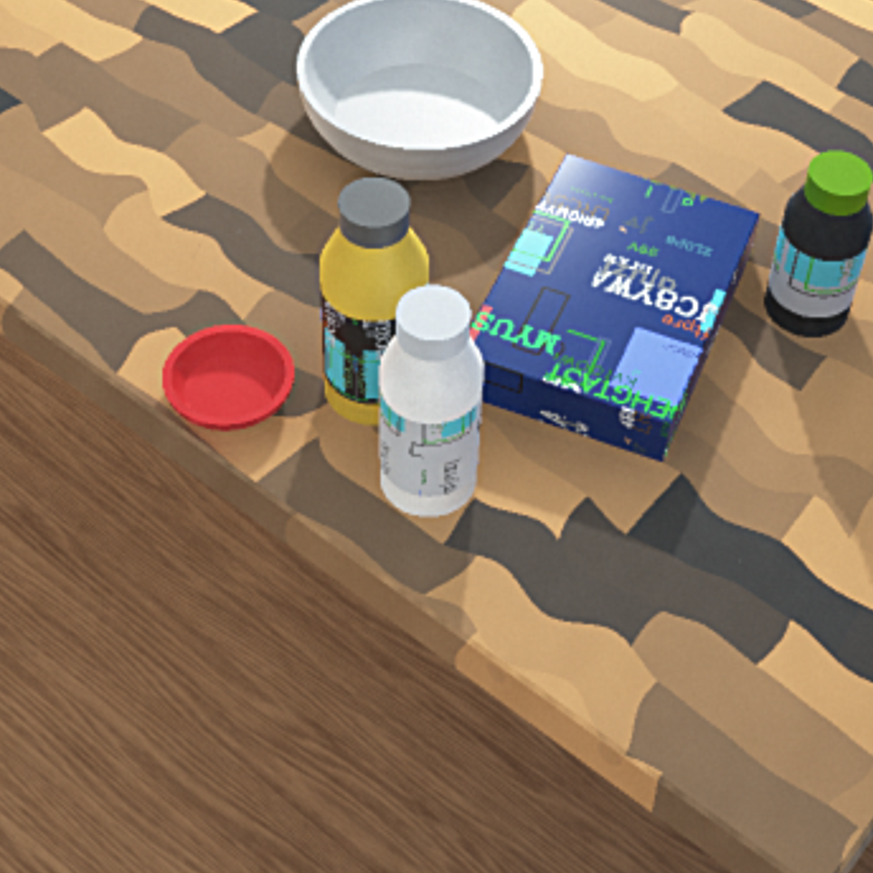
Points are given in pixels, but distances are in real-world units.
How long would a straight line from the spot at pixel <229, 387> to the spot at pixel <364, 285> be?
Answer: 11 centimetres
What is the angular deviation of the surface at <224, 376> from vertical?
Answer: 90°
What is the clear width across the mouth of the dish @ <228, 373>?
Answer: 5 centimetres
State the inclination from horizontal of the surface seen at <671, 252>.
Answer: 0°
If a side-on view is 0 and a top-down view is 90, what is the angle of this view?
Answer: 52°
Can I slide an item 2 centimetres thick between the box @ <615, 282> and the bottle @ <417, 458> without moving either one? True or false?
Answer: true
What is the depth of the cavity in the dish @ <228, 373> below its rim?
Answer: 1 centimetre
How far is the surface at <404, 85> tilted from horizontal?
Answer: 0°
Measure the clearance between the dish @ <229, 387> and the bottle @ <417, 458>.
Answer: 5 centimetres
